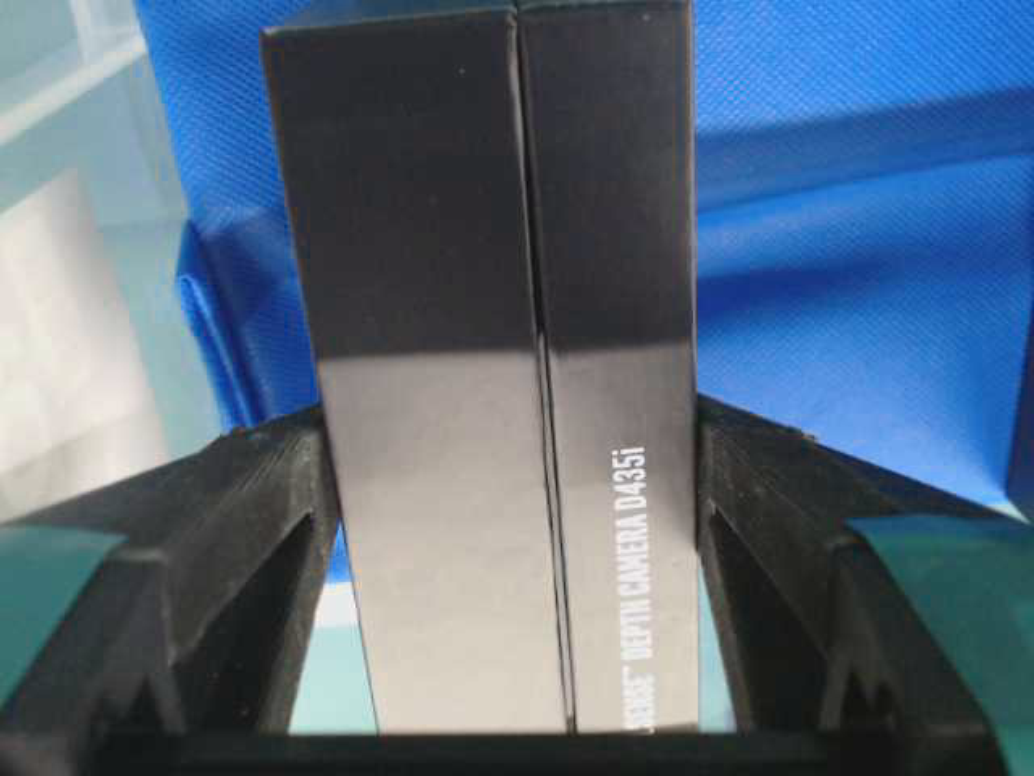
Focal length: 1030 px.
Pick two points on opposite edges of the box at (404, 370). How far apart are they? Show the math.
Real span ≈ 3.0 cm
Opposite edges: (318, 377), (537, 361)
Apparent span = √((537 - 318)² + (377 - 361)²) = 220 px
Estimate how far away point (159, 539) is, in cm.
10.2
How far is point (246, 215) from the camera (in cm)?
21.1
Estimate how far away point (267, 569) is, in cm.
13.9
